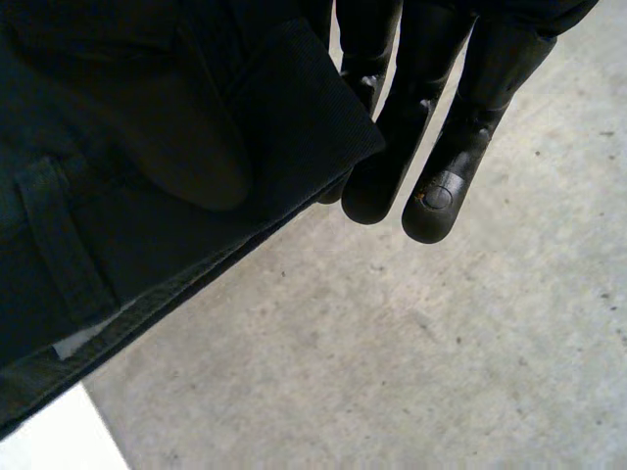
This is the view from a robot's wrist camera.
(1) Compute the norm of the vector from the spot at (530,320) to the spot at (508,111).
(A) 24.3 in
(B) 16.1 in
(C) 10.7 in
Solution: B
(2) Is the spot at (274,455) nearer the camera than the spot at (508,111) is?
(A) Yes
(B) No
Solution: A
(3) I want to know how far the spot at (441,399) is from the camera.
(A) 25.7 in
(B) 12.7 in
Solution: A
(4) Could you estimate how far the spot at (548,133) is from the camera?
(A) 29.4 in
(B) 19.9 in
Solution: A
